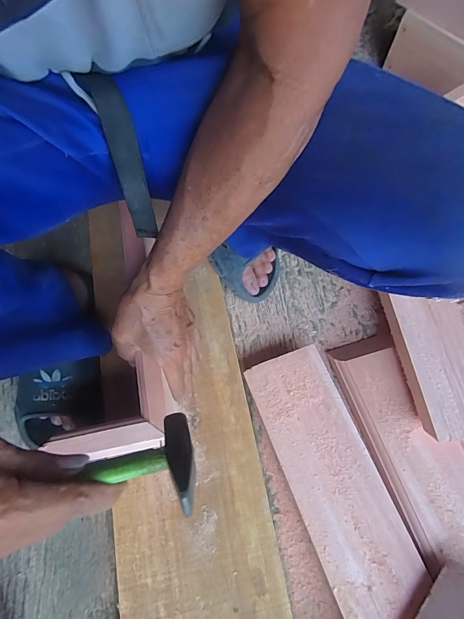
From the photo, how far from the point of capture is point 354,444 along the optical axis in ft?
1.49

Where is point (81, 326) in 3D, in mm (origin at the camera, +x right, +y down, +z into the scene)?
(-187, 22, 443)

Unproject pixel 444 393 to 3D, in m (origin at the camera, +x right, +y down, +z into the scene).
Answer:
(0.272, 0.110, 0.459)

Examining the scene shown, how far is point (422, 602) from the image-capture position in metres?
0.38

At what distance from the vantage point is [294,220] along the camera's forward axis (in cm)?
30.4

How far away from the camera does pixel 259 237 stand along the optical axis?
0.48 meters

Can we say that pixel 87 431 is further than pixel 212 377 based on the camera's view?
No

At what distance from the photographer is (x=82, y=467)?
9.48 inches

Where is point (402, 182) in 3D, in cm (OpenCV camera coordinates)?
(11.5, -8.4, 25.0)

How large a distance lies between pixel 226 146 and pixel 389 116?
0.384 ft

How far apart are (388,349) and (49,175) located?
45.7cm

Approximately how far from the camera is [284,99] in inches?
8.95

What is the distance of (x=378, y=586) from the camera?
0.39 meters

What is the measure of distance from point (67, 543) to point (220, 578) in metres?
0.20

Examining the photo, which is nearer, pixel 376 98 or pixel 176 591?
pixel 376 98

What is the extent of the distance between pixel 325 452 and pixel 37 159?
43.3 cm

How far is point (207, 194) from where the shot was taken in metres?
0.29

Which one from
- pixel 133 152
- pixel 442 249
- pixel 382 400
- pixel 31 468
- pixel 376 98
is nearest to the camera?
pixel 31 468

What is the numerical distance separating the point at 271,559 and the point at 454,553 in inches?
8.37

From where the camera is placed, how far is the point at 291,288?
58.8 centimetres

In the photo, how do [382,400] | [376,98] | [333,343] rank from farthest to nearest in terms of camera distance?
[333,343] > [382,400] > [376,98]

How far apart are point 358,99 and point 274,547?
0.45 m

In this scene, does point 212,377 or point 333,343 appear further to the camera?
point 333,343
